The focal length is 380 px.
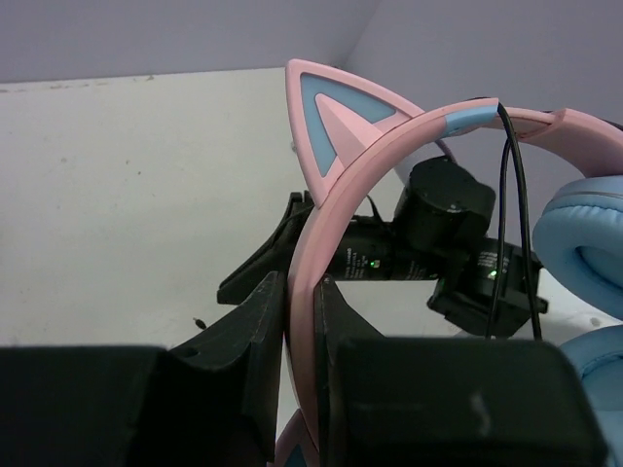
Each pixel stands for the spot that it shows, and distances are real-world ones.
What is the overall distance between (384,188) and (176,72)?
49.1cm

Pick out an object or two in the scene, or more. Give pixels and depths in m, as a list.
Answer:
- pink headband (389,136): 0.136 m
- cat ear (336,122): 0.137 m

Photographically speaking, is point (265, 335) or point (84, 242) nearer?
point (265, 335)

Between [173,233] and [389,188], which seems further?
[389,188]

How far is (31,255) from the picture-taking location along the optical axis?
1.670 feet

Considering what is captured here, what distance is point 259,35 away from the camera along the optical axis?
76.8 centimetres

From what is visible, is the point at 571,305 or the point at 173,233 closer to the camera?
the point at 571,305

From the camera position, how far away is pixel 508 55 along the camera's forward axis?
2.206 feet

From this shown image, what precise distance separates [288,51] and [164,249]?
1.766ft

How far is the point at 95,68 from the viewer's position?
65.4 cm

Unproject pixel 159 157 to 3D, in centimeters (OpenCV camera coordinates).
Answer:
(-26.7, -14.0, 65.1)

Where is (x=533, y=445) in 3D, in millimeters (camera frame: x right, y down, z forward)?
(17, 16, 29)

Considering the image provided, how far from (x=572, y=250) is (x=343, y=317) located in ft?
0.46

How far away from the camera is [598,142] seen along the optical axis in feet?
0.51

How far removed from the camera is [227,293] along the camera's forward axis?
0.35m

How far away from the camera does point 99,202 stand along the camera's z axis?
1.891ft

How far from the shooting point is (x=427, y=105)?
0.83 meters

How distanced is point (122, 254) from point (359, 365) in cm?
59.8
